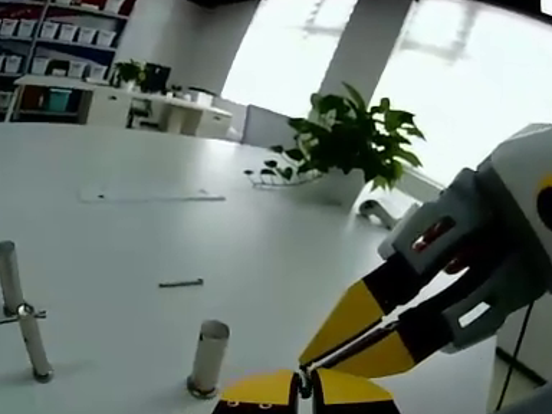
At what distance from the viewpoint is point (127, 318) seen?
0.786 ft

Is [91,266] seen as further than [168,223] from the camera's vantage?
No

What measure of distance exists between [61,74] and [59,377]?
5073mm

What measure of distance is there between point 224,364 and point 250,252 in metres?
0.226

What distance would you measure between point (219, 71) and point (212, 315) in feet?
16.203

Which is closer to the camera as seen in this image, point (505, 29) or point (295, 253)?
point (295, 253)

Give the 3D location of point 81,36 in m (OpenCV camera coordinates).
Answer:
(-3.062, -2.734, 3.478)

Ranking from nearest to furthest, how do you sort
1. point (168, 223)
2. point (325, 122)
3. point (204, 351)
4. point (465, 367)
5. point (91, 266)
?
point (204, 351) < point (91, 266) < point (465, 367) < point (168, 223) < point (325, 122)

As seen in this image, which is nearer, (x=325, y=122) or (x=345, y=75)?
(x=325, y=122)

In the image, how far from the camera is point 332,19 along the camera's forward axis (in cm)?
317.5

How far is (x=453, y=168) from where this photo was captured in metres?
2.225

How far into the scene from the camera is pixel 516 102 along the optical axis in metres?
1.809

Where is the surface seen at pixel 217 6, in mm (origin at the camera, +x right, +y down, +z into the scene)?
(-1151, -3804, 4769)

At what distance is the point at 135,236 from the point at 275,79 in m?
3.788

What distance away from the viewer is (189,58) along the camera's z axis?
516.0 centimetres

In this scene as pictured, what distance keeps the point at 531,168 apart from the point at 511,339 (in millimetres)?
2536

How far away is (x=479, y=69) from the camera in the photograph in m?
2.019

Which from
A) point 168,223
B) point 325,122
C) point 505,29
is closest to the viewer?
point 168,223

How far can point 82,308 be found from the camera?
22.6 cm

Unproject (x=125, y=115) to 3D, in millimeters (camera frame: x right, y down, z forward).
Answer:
(-1439, -898, 2575)

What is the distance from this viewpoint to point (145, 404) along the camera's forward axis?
6.57 inches

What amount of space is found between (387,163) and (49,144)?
94.1 cm

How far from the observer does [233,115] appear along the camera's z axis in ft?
13.708
